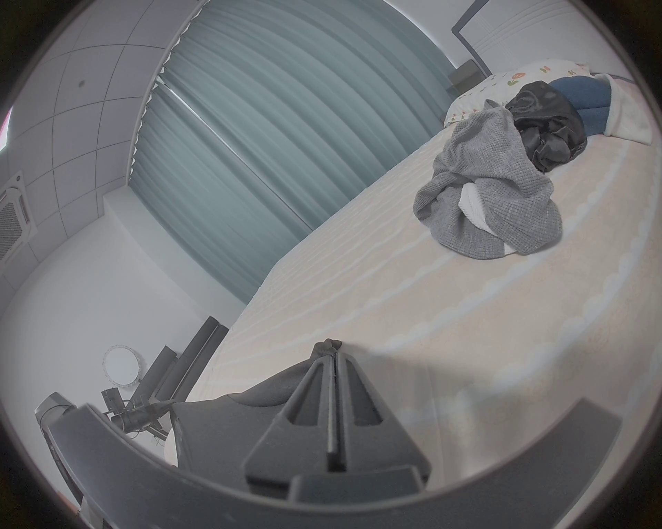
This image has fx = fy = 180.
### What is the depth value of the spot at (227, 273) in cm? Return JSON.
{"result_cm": 212.2}

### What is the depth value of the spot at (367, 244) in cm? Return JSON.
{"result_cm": 40.9}

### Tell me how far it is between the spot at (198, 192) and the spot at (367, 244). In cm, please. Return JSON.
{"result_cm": 195.5}

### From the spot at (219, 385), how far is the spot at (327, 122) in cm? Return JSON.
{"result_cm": 155.0}

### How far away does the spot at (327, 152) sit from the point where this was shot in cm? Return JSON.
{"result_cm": 118.3}

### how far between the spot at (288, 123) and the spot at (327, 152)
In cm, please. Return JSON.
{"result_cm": 37.3}

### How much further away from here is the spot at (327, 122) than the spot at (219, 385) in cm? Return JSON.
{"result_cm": 62.8}

